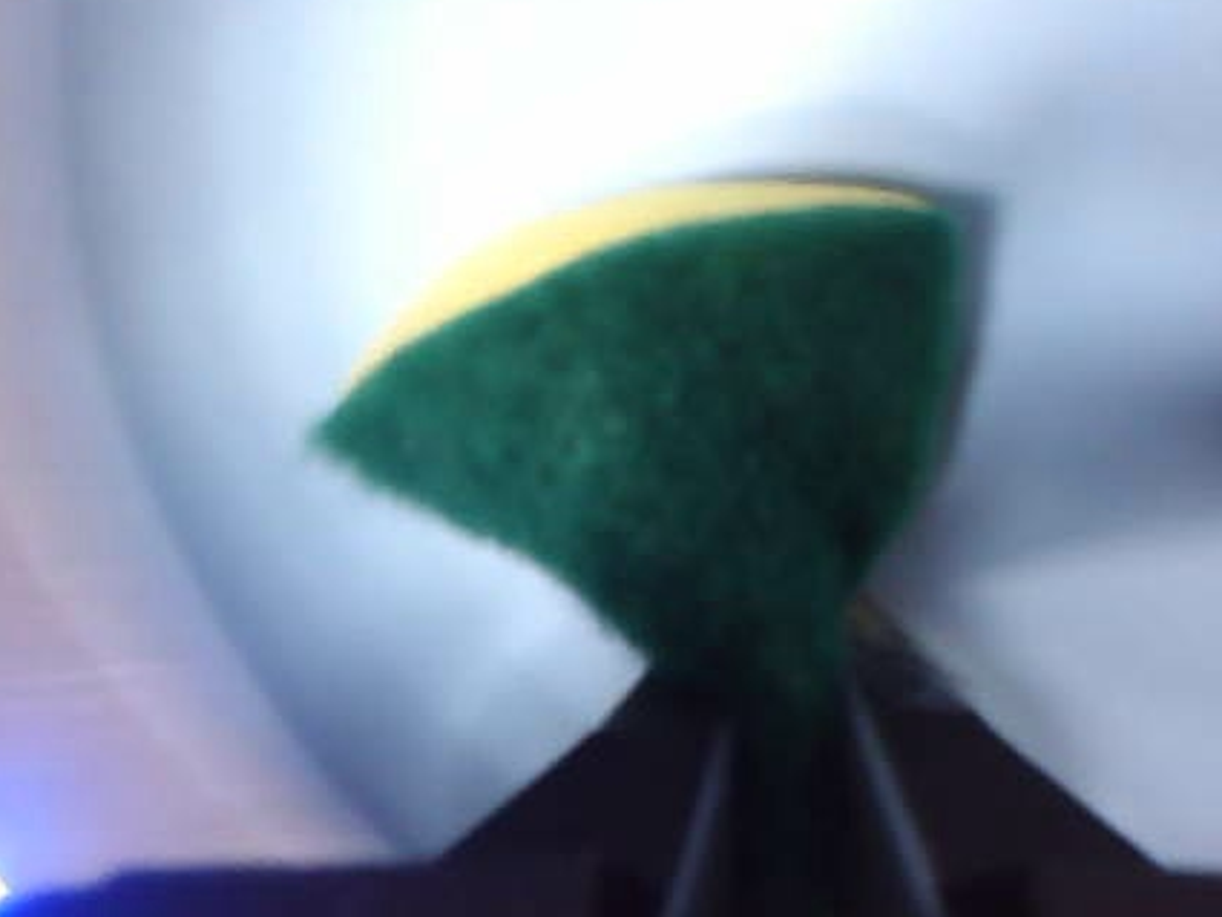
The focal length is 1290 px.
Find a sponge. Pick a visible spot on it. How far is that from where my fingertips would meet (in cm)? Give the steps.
Where the fingertips would meet: pixel (786, 617), depth ≈ 13.4 cm
Sponge: pixel (671, 392), depth ≈ 12.8 cm
Forward = object depth - fingertip depth = 12.8 - 13.4 = -0.6 cm
Right of the fingertips ≈ -1.1 cm
Down from the fingertips ≈ -2.3 cm
Distance = √(forward² + right² + down²) = √((-0.6)² + (-1.1)² + (-2.3)²) = 2.6 cm
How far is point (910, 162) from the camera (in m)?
0.151
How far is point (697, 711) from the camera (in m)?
0.101
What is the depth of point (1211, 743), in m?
0.177
